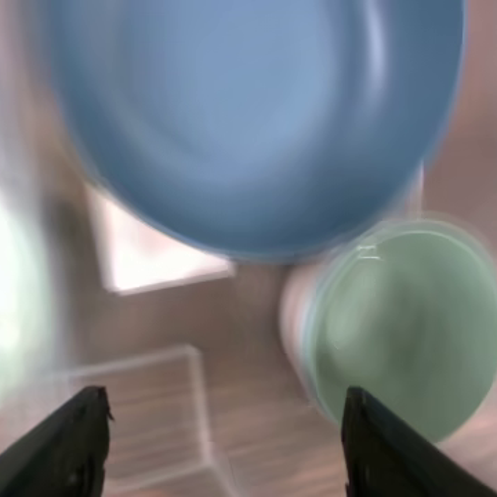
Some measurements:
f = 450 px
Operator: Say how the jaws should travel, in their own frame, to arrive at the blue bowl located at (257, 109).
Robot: right: 0.017 m; up: 0.030 m; forward: 0.200 m
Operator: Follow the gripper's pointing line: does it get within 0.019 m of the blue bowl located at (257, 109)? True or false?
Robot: false
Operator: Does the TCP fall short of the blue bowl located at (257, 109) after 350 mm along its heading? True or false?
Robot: false
